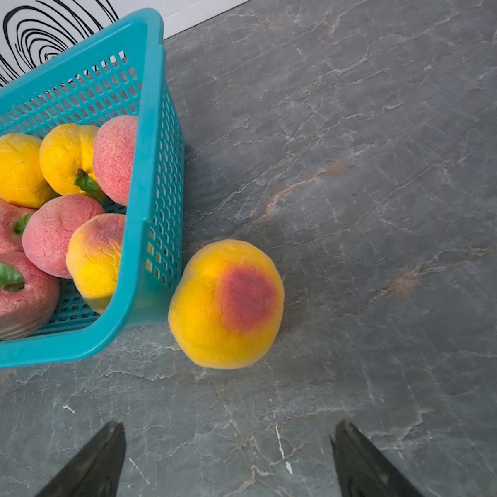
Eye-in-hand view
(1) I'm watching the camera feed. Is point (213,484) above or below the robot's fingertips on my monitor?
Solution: below
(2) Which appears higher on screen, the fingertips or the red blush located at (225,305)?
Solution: the red blush located at (225,305)
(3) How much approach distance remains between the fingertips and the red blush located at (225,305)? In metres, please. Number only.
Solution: 0.060
